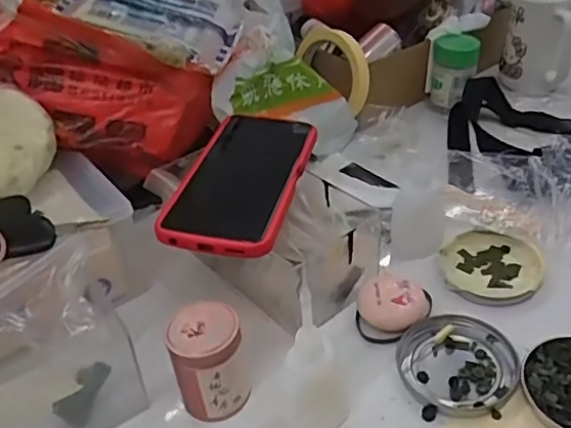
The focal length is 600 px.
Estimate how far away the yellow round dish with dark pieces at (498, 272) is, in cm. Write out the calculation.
Endpoints: (439, 267), (544, 267)
Real span ≈ 8.4 cm
Apparent span = 544 - 439 = 105 px
Depth = focal length * real span / apparent span = 600 * 8.4 / 105 = 48.0 cm
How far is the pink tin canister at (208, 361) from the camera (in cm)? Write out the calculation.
Endpoints: (196, 301), (219, 420)
Real span ≈ 7.6 cm
Apparent span = sqrt((219 - 196)^2 + (420 - 301)^2) = 121 px
Depth = focal length * real span / apparent span = 600 * 7.6 / 121 = 37.7 cm
